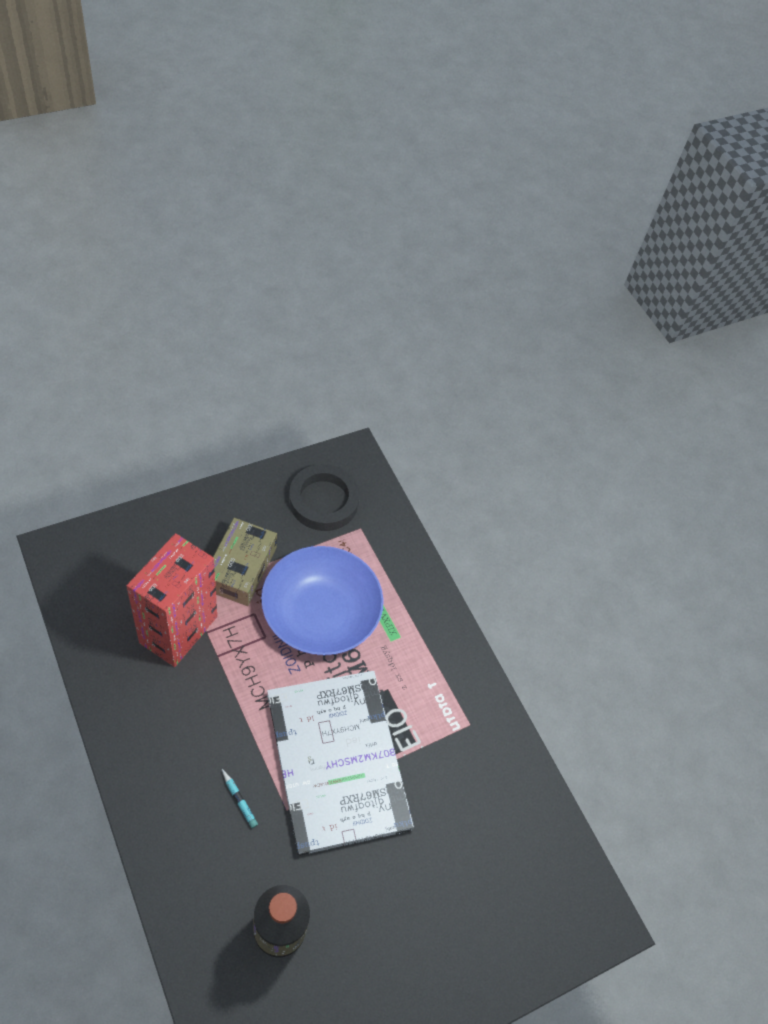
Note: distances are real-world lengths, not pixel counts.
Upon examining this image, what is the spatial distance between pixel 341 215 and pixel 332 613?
1717 millimetres

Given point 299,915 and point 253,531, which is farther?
point 253,531

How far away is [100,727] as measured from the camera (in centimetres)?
132.9

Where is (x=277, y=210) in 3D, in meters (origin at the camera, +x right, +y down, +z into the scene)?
(-0.305, -0.864, 2.826)

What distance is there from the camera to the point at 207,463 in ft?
7.661

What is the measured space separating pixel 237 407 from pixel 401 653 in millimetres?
1166

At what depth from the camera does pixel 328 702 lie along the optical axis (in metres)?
1.365

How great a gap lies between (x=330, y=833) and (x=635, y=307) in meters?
1.967

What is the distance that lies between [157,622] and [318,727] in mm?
261

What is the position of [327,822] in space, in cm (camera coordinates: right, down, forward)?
(-7.3, 40.2, 127.8)

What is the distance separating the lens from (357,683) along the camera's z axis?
1385 mm

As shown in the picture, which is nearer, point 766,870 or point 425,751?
point 425,751

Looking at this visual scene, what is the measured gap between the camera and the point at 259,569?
1434 mm

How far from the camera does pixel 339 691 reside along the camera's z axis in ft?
4.514

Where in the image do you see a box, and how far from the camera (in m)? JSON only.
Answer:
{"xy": [174, 599], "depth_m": 1.249}

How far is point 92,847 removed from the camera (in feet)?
6.058

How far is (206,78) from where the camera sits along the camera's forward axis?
10.204ft

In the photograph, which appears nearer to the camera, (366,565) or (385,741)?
(385,741)
